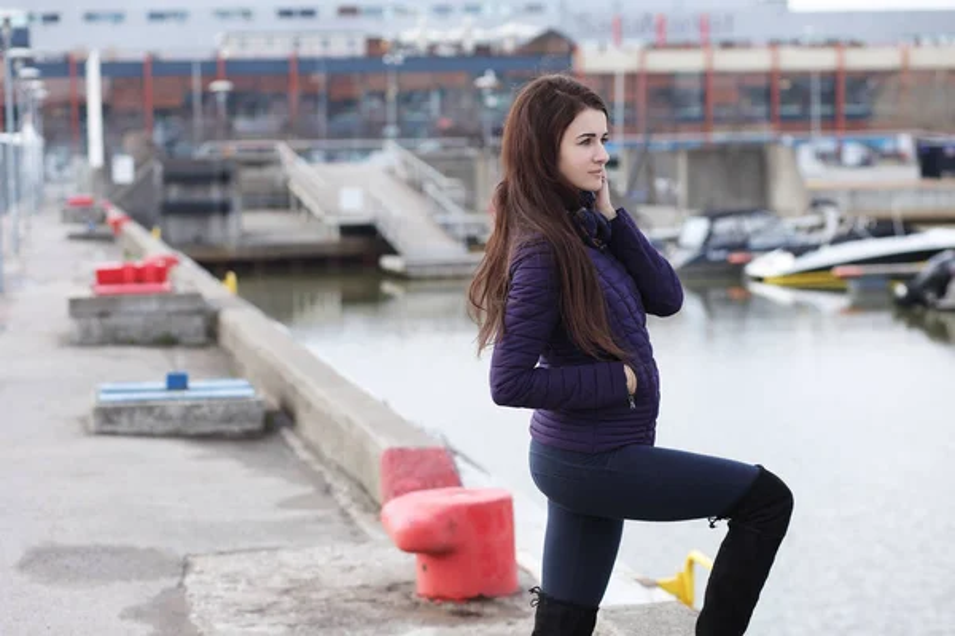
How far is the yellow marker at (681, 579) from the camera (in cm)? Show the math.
Edge pixels: (703, 553), (673, 596)
Actual span across the view ≈ 27.6 cm
Apparent span = sqrt((703 - 673)^2 + (596 - 553)^2) = 52 px
Focal length ≈ 1800 px
Depth = focal length * actual span / apparent span = 1800 * 27.6 / 52 = 955.4 cm
